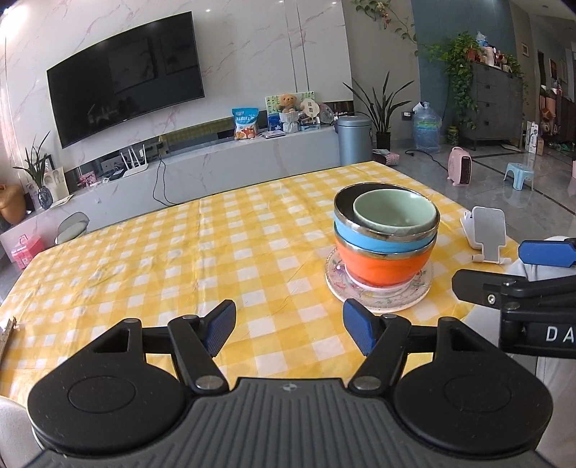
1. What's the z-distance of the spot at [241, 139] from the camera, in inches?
74 in
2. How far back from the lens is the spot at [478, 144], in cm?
229 cm
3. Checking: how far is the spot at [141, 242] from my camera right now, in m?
0.54 m
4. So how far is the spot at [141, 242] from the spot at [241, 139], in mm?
1533 mm
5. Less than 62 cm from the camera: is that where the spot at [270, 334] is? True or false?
true
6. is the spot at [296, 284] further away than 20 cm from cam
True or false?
true
